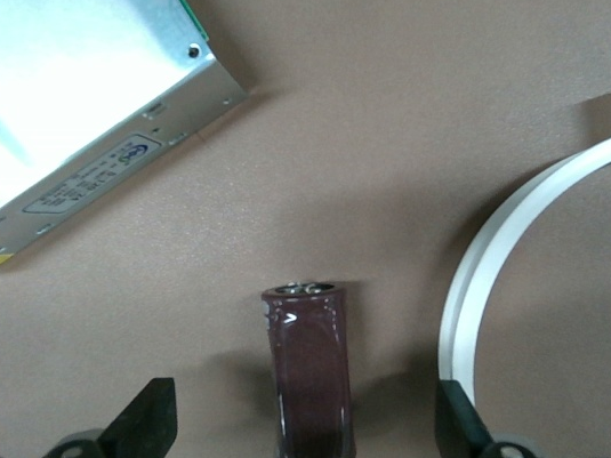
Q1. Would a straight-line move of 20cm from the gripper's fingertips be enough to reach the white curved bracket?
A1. yes

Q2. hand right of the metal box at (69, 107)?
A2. yes

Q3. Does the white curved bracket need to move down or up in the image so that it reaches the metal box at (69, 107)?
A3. up

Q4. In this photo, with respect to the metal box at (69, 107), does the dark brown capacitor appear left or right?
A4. right

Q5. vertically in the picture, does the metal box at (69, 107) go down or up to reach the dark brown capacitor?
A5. down

